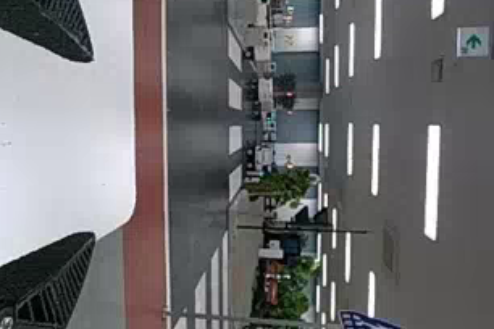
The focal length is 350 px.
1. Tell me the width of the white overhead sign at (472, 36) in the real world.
23.6 cm
